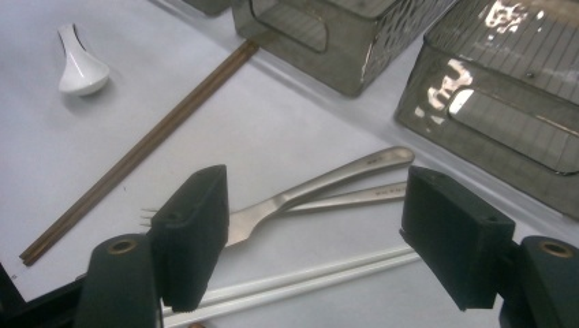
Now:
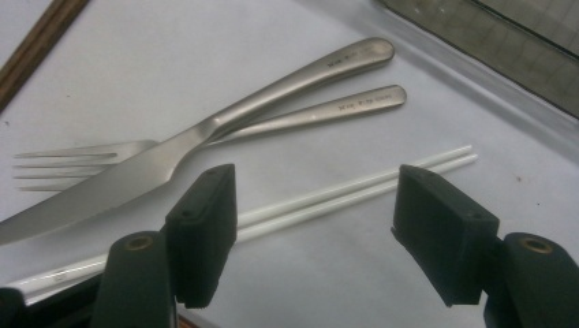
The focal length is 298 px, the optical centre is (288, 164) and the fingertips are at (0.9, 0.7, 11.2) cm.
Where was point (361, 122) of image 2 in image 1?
[392, 205]
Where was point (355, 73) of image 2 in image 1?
[387, 169]
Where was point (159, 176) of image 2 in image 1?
[240, 235]
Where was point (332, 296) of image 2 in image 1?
out of view
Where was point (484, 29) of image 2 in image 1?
[478, 145]
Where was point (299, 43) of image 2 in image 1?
[344, 146]
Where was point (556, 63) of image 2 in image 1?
[534, 171]
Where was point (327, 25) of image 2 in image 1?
[363, 136]
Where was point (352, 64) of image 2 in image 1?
[385, 163]
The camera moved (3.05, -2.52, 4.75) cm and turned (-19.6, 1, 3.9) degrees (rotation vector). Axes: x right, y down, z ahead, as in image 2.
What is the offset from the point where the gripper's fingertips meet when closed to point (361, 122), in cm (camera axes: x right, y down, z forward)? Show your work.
Match in image 1: (392, 205)
Lens distortion: small
With the camera's turn undone = (392, 205) rotated by (19.6, -1, -3.9) degrees = (387, 95)
Parallax in y = 95 - 122 = -27 px
Pixels from centre = 95 - 164 = -69 px
Depth = (focal length · move down - pixels from centre · move ahead) / parallax = (298 · (-2.52) - (-69) · 4.75) / (-27) = (-750.96 - (-327.75)) / (-27) = -423.21 / (-27) = 15.7 cm
Right of the camera = (x - centre x) · depth / focal length = (361 - 288) · 15.7 / 298 = 3.8 cm
Down from the camera = (y - centre y) · depth / focal length = (122 - 164) · 15.7 / 298 = -2.2 cm
From the fingertips = (right, down, depth) - fingertips = (3.8, -2.2, 15.7) - (0.9, 0.7, 11.2) = (2.9, -2.9, 4.5) cm
Between the fingers? no
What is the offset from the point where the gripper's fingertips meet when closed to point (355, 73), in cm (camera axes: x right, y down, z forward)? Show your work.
Match in image 1: (387, 169)
Lens distortion: small
With the camera's turn undone = (387, 169) rotated by (19.6, -1, -3.9) degrees = (383, 57)
Parallax in x = 383 - 355 = 28 px
Pixels from centre = 383 - 288 = 95 px
Depth = (focal length · move right - pixels from centre · move ahead) / parallax = (298 · 3.05 - 95 · 4.75) / 28 = (908.9 - 451.25) / 28 = 457.65 / 28 = 16.3 cm
Right of the camera = (x - centre x) · depth / focal length = (355 - 288) · 16.3 / 298 = 3.7 cm
Down from the camera = (y - centre y) · depth / focal length = (73 - 164) · 16.3 / 298 = -5.0 cm
From the fingertips = (right, down, depth) - fingertips = (3.7, -5.0, 16.3) - (0.9, 0.7, 11.2) = (2.8, -5.7, 5.1) cm
Between the fingers? no
